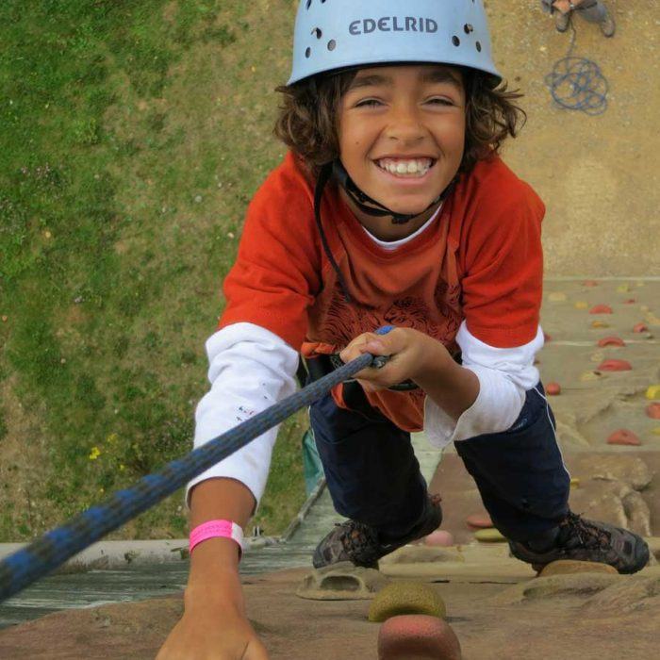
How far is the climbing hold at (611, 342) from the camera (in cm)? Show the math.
Edges: (597, 343), (625, 343)
True span: about 15.6 cm
Span in the image = 625 - 597 = 28 px
Focal length: about 1060 px
Distance = focal length * true span / span in the image = 1060 * 15.6 / 28 = 590.6 cm
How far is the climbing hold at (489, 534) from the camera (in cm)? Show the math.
Edges: (474, 537), (504, 537)
True span: about 12.0 cm
Span in the image = 504 - 474 = 30 px
Distance = focal length * true span / span in the image = 1060 * 12.0 / 30 = 424.0 cm
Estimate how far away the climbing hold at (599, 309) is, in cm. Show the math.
Edges: (589, 310), (612, 310)
True span: about 14.2 cm
Span in the image = 612 - 589 = 23 px
Distance = focal length * true span / span in the image = 1060 * 14.2 / 23 = 654.4 cm
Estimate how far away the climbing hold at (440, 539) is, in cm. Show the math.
Edges: (424, 540), (453, 540)
True span: about 11.7 cm
Span in the image = 453 - 424 = 29 px
Distance = focal length * true span / span in the image = 1060 * 11.7 / 29 = 427.7 cm
